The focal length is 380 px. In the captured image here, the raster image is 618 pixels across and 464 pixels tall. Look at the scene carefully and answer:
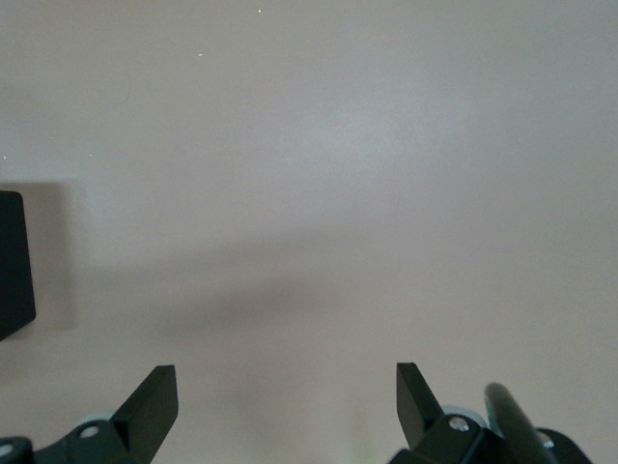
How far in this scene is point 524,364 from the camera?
651 mm

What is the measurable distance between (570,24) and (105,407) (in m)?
1.007

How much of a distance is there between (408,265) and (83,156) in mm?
568

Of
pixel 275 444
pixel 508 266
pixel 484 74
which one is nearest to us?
pixel 484 74

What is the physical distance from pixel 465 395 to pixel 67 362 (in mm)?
711

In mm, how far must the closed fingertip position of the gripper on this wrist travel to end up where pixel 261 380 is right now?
539

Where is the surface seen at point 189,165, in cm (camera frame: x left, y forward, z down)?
(19.9, 60.9, -11.1)

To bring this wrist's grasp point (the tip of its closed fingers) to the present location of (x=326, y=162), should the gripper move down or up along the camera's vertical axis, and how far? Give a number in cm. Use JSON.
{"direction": "up", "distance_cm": 17.4}

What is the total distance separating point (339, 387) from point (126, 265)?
0.424 metres

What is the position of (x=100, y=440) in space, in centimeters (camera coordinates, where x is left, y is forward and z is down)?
(5.7, 10.1, 5.6)

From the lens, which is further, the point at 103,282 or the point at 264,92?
the point at 103,282

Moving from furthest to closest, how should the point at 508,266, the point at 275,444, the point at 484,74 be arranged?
the point at 275,444 → the point at 508,266 → the point at 484,74

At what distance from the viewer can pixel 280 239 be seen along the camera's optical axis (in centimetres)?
62.5

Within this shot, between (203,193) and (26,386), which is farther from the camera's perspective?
(26,386)

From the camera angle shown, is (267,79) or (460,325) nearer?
(267,79)

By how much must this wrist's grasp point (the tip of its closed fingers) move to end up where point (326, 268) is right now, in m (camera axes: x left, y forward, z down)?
(-0.037, 0.467, -0.001)

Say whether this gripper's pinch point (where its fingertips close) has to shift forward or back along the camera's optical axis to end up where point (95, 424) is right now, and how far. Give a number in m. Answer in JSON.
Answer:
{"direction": "back", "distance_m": 0.051}

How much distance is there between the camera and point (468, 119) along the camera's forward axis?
1.953 feet

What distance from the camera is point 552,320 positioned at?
63.9cm

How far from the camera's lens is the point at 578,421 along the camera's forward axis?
66.4cm

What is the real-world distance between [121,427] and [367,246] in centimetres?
53.3

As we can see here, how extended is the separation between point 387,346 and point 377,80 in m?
0.443

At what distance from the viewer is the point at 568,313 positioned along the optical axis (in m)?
0.638

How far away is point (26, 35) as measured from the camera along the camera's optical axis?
58.4 cm

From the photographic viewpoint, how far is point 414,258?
627 mm

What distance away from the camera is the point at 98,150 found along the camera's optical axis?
0.607 m

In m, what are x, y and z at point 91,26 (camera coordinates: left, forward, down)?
(0.346, 0.581, -0.325)
